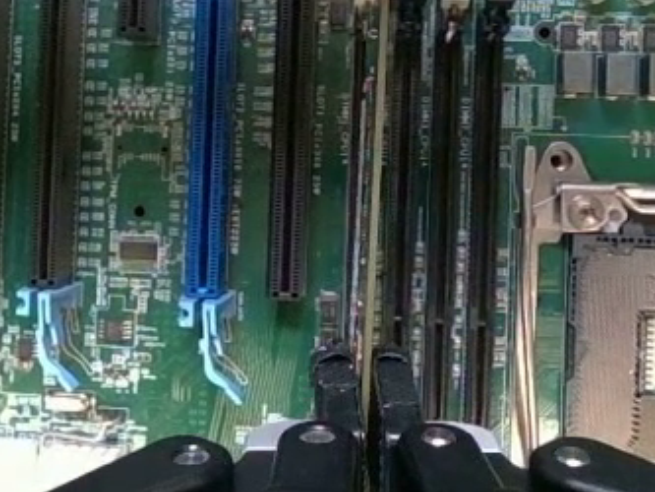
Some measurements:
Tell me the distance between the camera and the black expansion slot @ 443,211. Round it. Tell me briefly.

It's 0.19 m away.

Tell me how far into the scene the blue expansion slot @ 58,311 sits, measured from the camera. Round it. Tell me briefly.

It's 0.19 m away.

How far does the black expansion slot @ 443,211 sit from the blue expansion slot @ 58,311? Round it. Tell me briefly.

Looks like 0.10 m.

